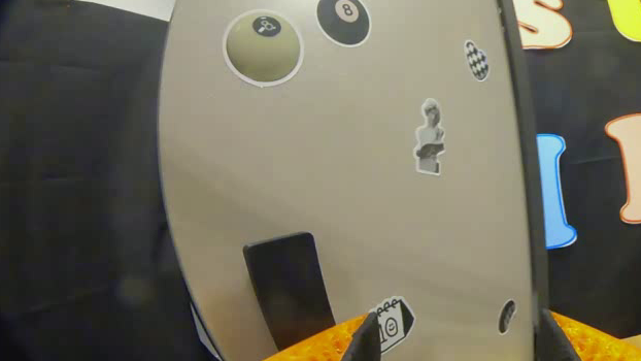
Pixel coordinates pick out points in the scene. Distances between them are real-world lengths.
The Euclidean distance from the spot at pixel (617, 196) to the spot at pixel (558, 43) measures 466 millimeters.
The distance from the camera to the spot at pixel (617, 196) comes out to 549 millimeters.
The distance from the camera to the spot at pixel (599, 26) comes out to 538 millimeters.
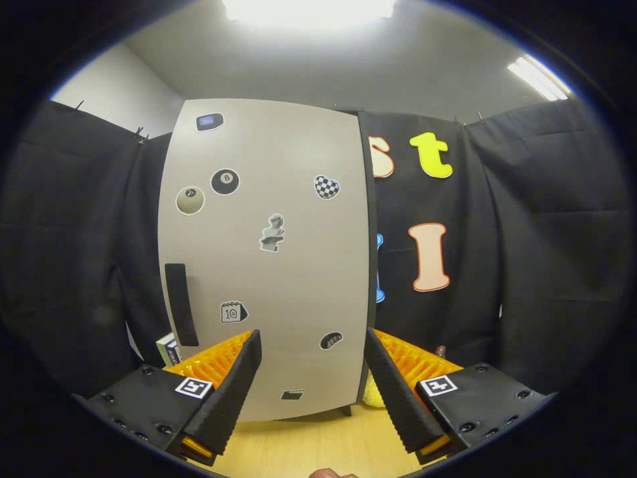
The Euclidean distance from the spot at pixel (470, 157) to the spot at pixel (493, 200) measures 240 millimeters.
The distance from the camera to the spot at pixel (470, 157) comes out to 721 millimeters.
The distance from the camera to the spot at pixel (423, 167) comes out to 770 millimeters.
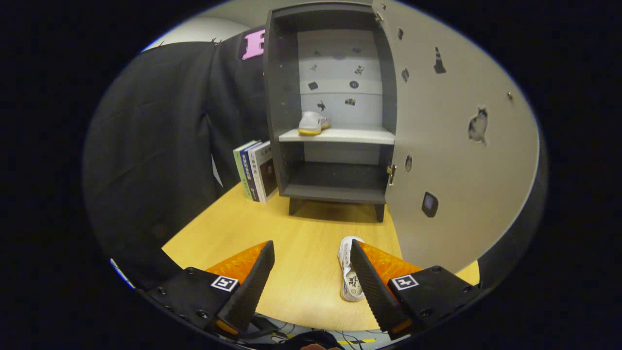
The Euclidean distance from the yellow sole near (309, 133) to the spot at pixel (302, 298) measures 505 millimeters.
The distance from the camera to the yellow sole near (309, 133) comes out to 408 millimeters.
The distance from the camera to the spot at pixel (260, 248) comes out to 122 millimeters.
